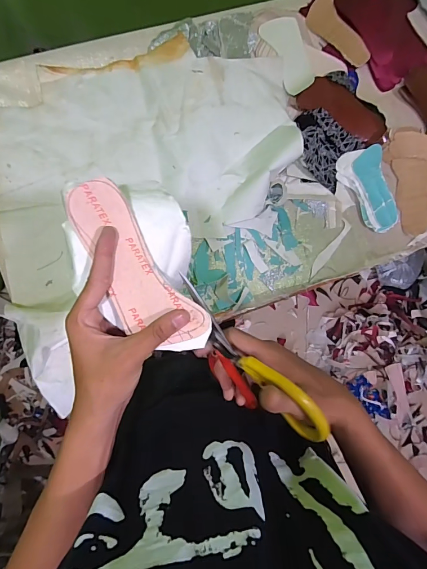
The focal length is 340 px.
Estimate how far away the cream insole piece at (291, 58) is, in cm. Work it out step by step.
Edge pixels: (273, 19), (306, 88)
Physical span ~ 15.7 cm
Span in pixels = sqrt((306 - 273)**2 + (88 - 19)**2) = 76 px
Distance from the camera = focal length * physical span / span in pixels = 340 * 15.7 / 76 = 70.2 cm
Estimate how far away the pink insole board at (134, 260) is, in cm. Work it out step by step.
Edge pixels: (71, 188), (185, 350)
Physical span ~ 17.5 cm
Span in pixels = sqrt((185 - 71)**2 + (350 - 188)**2) = 198 px
Distance from the camera = focal length * physical span / span in pixels = 340 * 17.5 / 198 = 30.1 cm
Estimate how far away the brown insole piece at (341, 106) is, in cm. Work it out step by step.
Edge pixels: (305, 89), (386, 131)
Physical span ~ 18.9 cm
Span in pixels = sqrt((386 - 305)**2 + (131 - 89)**2) = 91 px
Distance from the camera = focal length * physical span / span in pixels = 340 * 18.9 / 91 = 70.6 cm
